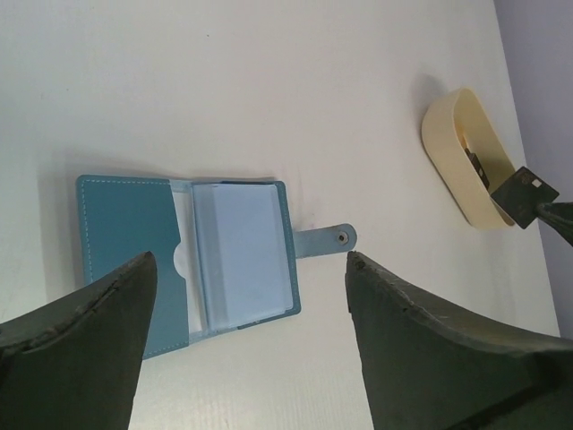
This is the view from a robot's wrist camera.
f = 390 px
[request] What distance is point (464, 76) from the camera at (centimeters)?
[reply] 60.6cm
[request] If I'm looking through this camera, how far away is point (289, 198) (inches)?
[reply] 12.5in
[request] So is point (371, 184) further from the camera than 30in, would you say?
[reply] no
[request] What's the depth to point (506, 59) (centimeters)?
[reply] 79.5cm
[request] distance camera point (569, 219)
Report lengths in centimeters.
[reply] 47.1cm
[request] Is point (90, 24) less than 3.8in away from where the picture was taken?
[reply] no
